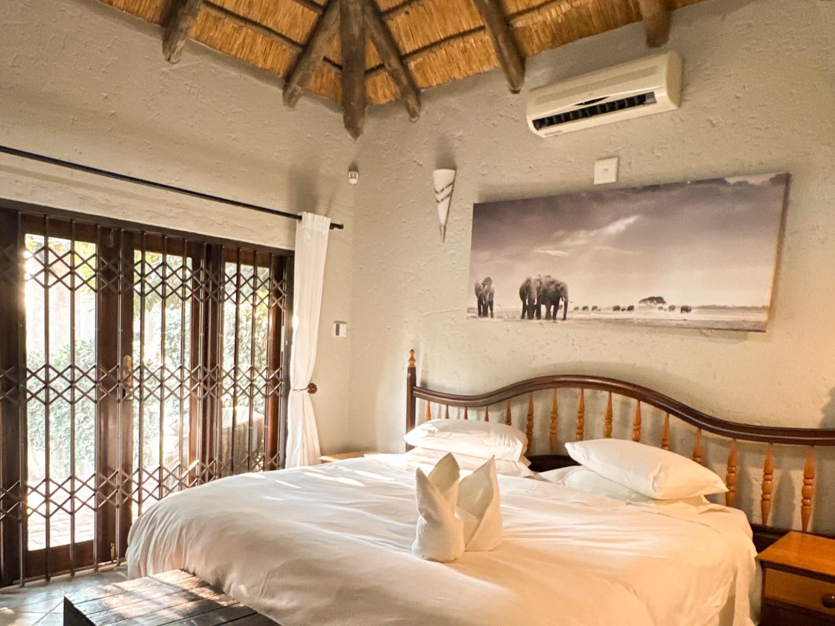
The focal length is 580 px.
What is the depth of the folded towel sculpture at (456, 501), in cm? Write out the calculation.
Edges: (449, 453), (449, 562)
True size ~ 34.3 cm
Apparent size = 562 - 453 = 109 px
Depth = focal length * true size / apparent size = 580 * 34.3 / 109 = 182.5 cm
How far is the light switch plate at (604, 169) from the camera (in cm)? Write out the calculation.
Edges: (606, 158), (606, 184)
True size ~ 13.5 cm
Apparent size = 184 - 158 = 26 px
Depth = focal length * true size / apparent size = 580 * 13.5 / 26 = 301.2 cm
